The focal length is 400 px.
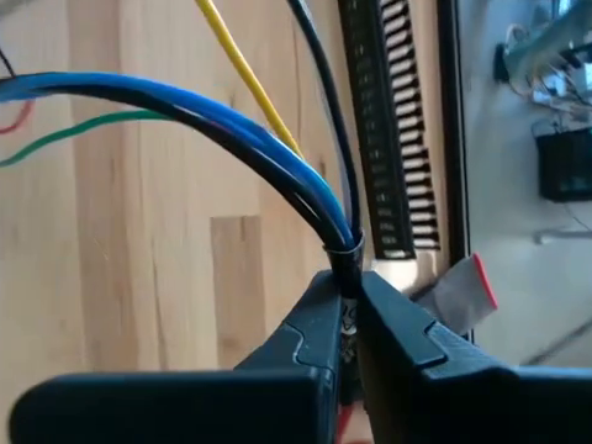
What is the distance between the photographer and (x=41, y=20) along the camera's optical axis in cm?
23.9

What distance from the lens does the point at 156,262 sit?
277 millimetres

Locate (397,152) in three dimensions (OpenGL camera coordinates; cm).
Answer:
(10.0, 6.8, -38.7)

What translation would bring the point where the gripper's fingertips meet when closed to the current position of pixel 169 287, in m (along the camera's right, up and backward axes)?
(-0.103, -0.028, -0.174)

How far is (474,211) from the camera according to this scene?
2.305m

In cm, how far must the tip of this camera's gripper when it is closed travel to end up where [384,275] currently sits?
32.7

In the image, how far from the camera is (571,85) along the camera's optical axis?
9.743 ft

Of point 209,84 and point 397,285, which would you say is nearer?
point 209,84

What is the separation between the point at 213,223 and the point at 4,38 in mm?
165

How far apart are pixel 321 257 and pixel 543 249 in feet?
10.244

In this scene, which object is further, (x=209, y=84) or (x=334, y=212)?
(x=209, y=84)

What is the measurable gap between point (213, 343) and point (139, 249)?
0.090m

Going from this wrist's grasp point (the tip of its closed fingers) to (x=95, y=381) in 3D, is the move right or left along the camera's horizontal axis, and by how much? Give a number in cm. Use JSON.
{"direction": "left", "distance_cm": 3.2}

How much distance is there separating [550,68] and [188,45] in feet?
11.567

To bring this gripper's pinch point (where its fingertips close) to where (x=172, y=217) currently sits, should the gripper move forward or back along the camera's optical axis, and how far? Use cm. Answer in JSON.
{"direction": "forward", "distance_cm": 17.6}

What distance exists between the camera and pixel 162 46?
0.282 m

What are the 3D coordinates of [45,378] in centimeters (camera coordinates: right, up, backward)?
(-14.7, -9.1, -23.7)

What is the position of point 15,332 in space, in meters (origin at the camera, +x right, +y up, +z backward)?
(-0.158, -0.062, -0.229)

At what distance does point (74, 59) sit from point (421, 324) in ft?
0.876

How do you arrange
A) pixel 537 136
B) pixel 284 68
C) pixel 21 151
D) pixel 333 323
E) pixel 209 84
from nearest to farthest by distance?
pixel 333 323 → pixel 21 151 → pixel 209 84 → pixel 284 68 → pixel 537 136

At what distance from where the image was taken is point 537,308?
2.829 meters

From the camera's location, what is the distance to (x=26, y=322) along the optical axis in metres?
0.232

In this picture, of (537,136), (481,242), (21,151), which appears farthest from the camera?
(537,136)

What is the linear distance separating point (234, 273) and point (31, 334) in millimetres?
135

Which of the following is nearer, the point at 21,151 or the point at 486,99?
the point at 21,151

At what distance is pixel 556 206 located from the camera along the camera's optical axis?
3057mm

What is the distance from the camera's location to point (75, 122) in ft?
0.818
